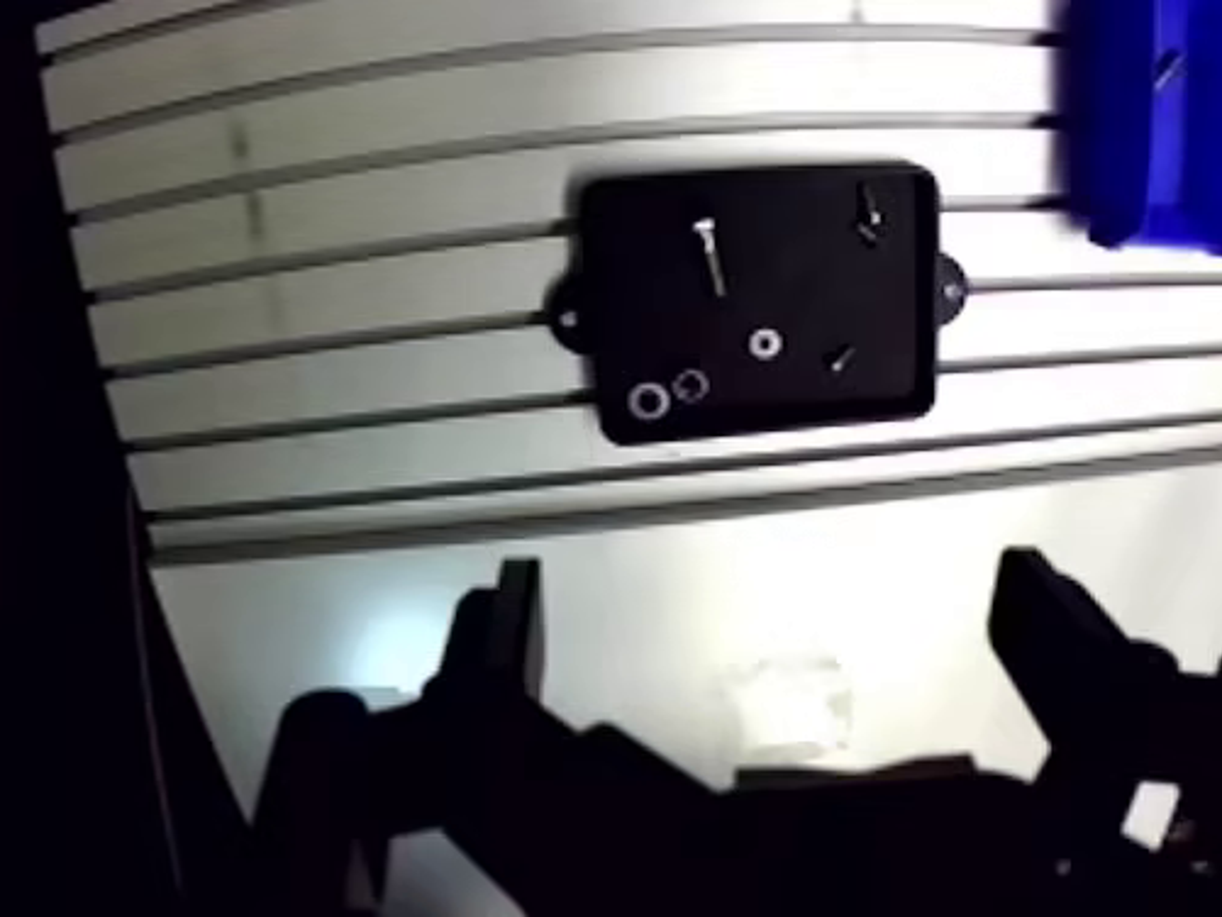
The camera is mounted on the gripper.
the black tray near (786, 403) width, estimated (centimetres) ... 15
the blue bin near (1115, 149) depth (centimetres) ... 45
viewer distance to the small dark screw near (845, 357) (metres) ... 0.53
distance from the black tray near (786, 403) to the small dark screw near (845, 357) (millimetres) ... 44
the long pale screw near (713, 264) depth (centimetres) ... 50
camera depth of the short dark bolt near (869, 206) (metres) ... 0.49
